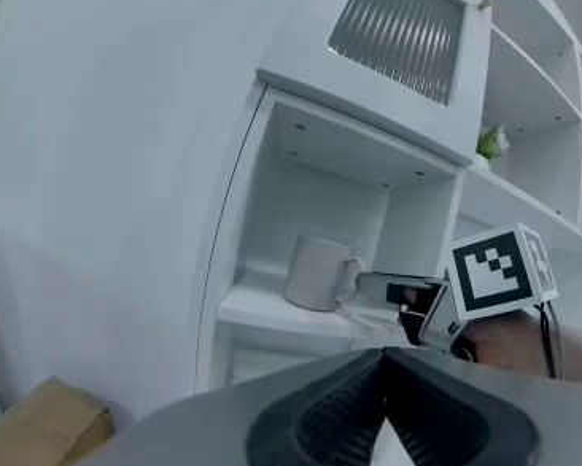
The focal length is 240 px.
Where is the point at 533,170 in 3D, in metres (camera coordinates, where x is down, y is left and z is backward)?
(-0.175, -0.641, -0.417)

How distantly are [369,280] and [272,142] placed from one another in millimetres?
241

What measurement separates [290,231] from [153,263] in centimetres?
28.1

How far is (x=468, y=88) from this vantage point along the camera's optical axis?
0.245 metres

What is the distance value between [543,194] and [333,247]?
0.598 metres

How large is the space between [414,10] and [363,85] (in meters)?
0.179

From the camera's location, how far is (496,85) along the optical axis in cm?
36.6

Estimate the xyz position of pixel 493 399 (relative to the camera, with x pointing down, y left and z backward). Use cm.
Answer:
(5.1, -5.3, -4.4)

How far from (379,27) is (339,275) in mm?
336

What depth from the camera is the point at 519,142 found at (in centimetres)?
46.9

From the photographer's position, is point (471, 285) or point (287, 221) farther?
point (287, 221)

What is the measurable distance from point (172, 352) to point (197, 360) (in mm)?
277

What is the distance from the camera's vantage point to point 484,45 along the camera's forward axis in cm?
24.0

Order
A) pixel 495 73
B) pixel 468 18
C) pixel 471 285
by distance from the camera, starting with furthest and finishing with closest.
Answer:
1. pixel 495 73
2. pixel 468 18
3. pixel 471 285

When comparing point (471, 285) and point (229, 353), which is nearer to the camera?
point (471, 285)

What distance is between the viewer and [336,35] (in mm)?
240

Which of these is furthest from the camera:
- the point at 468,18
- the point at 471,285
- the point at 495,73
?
the point at 495,73

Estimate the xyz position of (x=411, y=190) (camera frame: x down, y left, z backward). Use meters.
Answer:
(-0.080, -0.214, -0.392)

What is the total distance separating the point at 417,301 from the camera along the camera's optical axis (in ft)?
0.654

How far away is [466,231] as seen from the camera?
0.518 meters

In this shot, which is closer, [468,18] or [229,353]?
[468,18]

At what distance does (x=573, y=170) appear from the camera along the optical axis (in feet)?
0.989

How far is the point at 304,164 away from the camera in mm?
485
